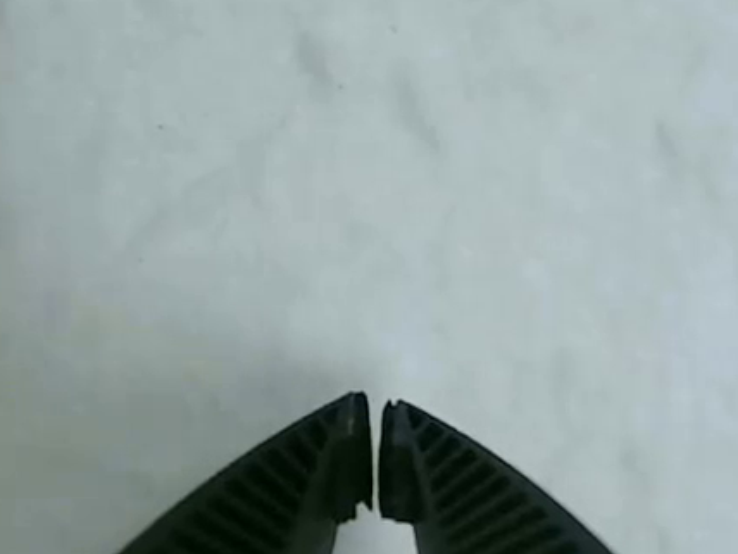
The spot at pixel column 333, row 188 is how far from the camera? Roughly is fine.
Roughly 15 cm from the viewpoint.
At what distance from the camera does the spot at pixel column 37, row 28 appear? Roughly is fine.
It's 14 cm away.
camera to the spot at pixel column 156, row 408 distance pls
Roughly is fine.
14 cm from the camera.
